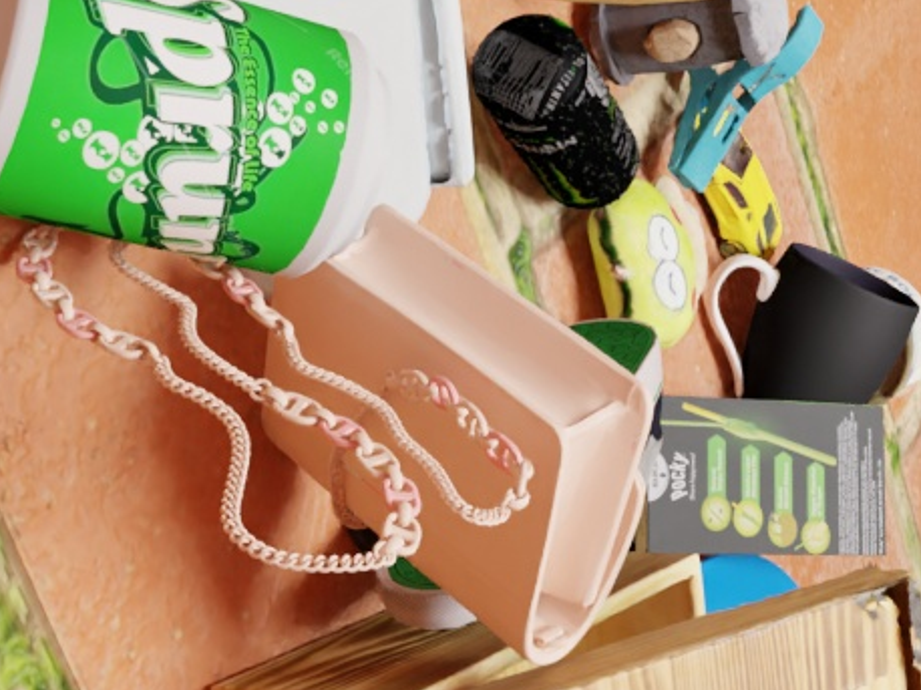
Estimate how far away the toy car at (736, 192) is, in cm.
106.5
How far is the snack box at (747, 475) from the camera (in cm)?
98.1
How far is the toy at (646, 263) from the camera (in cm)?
96.7
